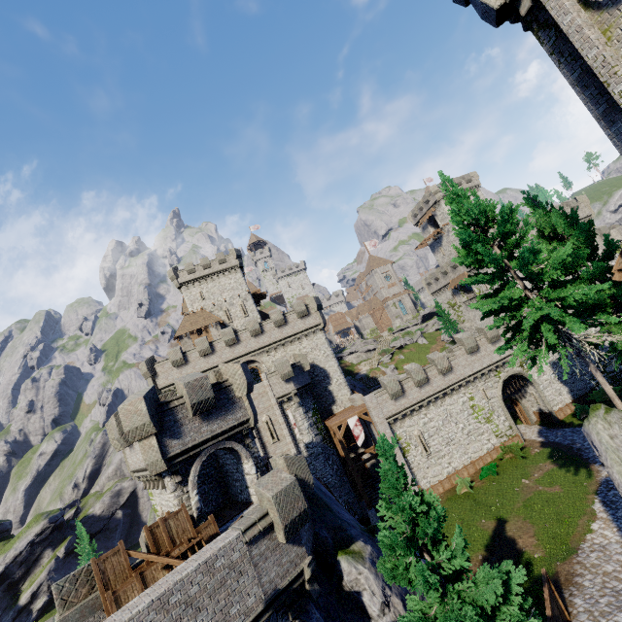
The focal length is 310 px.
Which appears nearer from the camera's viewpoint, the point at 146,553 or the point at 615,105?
the point at 615,105

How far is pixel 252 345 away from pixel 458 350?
22752 mm

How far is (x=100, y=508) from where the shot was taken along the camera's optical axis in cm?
6019

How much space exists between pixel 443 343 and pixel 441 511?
60084mm

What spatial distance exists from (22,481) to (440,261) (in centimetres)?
11245

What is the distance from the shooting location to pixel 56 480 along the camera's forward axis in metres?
77.9

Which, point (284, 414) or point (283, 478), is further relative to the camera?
point (284, 414)

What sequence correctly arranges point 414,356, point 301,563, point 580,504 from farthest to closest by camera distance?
point 414,356, point 580,504, point 301,563

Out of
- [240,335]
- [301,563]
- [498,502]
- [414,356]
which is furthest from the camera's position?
[414,356]

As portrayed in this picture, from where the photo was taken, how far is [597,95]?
10461 mm

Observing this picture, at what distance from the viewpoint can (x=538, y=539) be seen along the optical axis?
19672 millimetres

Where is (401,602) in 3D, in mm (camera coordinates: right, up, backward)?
(3935, -12606, -13469)

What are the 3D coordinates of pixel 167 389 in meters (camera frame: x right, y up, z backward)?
(-15.57, -8.50, -33.78)

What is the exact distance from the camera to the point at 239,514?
54.8 ft

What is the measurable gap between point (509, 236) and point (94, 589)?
2252 centimetres

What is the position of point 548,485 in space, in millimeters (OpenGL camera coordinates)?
(18493, -13576, -24203)

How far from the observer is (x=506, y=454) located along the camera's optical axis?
30.2 m

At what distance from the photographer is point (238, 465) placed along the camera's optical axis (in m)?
17.9

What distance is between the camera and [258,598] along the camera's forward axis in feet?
36.1

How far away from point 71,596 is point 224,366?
34.7 feet

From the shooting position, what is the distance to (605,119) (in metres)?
10.5

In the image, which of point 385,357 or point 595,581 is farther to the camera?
point 385,357

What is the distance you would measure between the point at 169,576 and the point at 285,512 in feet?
13.8
